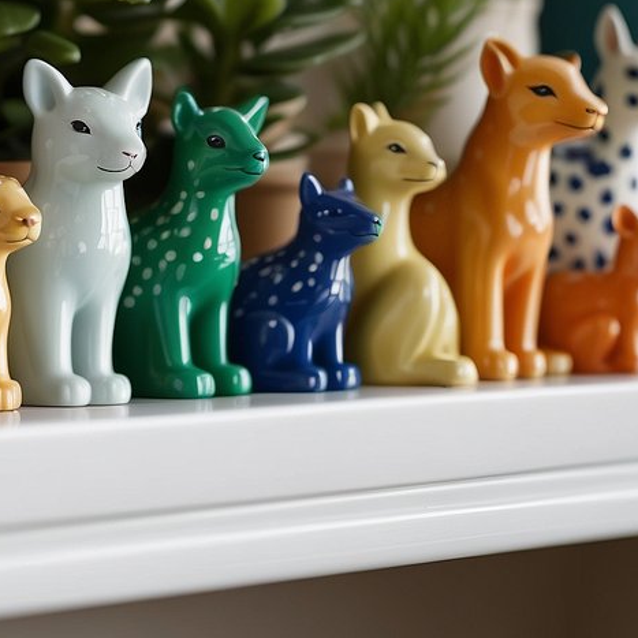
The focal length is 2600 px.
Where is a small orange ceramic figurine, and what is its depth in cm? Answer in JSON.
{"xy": [507, 206], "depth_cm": 72.8}
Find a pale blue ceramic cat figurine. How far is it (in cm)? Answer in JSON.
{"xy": [77, 235], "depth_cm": 64.6}
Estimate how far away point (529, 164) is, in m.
0.731
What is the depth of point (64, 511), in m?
0.586
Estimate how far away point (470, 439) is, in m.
0.663
